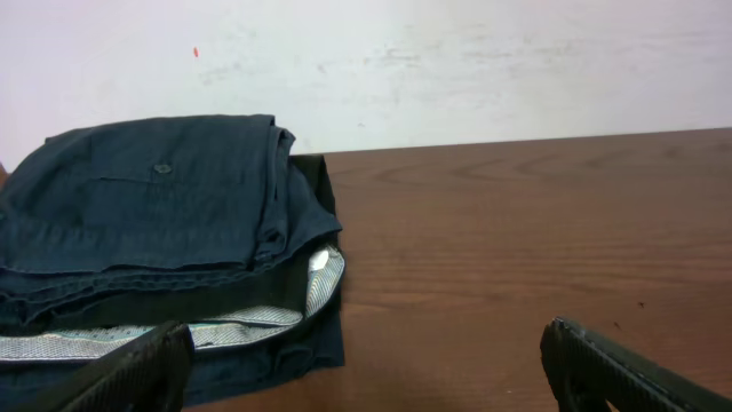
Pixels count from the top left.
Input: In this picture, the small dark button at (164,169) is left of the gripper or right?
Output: Looks like left.
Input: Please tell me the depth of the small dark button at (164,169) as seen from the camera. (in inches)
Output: 12.6 inches.
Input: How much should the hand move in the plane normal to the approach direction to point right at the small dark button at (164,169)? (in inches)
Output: Go 7.0 inches to the left and 1.6 inches down.
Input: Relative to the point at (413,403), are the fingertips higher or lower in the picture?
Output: The fingertips are higher in the picture.
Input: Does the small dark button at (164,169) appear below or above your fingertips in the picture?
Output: In the picture, the small dark button at (164,169) is above the fingertips.
